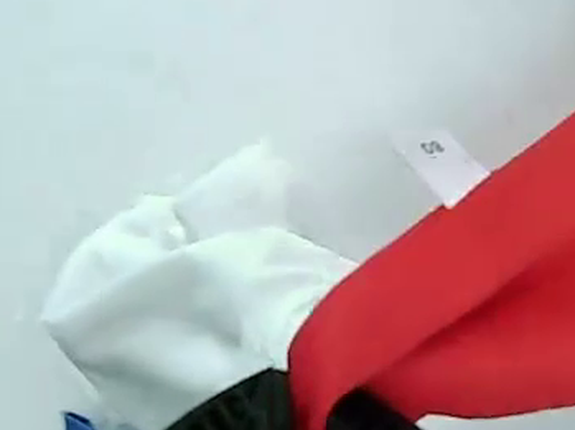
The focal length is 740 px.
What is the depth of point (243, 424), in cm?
11.8
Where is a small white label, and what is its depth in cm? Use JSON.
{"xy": [432, 152], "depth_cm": 30.5}
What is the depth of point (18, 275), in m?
0.409
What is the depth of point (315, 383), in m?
0.136
